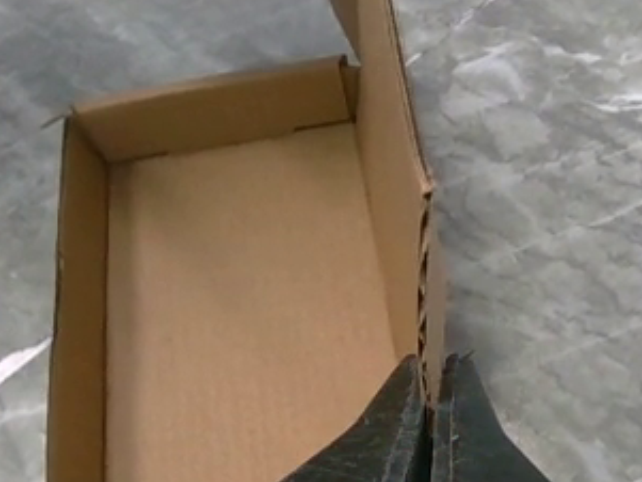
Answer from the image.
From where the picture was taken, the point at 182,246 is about 26.0 centimeters away.
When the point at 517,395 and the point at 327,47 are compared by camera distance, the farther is the point at 327,47.
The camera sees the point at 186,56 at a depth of 30.3 centimeters.
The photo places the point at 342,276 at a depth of 24.3 centimeters.
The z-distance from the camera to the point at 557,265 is 23.4 centimeters.
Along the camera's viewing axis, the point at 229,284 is 25.1 centimeters out.
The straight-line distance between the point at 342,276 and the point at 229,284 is 3.3 centimeters.
